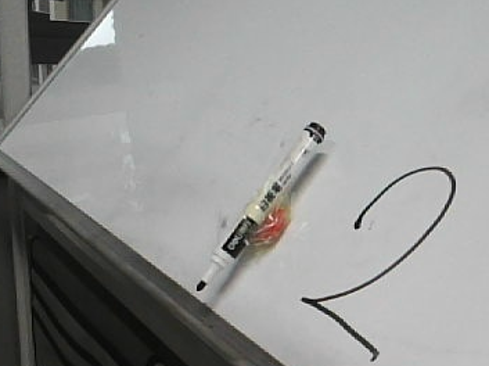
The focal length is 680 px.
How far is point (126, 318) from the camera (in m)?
0.675
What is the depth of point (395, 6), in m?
0.515
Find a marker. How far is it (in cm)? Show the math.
Location: (279, 180)
Endpoints: (199, 290), (319, 125)
Apparent size = sqrt((319 - 199)^2 + (290 - 125)^2) = 204 px
True size: about 13.6 cm
Distance from the camera = focal length * true size / apparent size = 680 * 13.6 / 204 = 45.3 cm
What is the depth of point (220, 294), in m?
0.460
